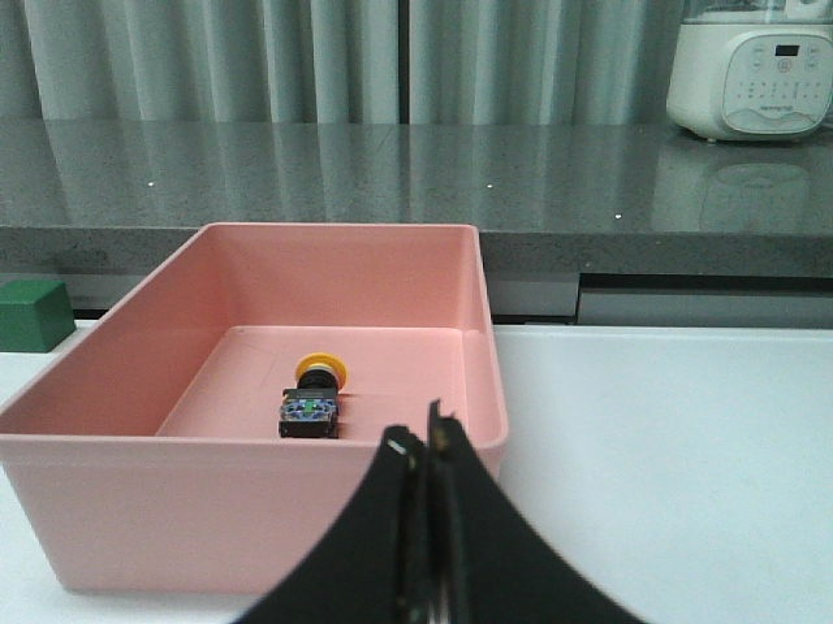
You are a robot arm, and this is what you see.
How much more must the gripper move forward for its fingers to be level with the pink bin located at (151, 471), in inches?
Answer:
5.8 inches.
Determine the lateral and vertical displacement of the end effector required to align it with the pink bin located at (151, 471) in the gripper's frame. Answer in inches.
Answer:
You'd move 4.8 inches left and 4.2 inches down.
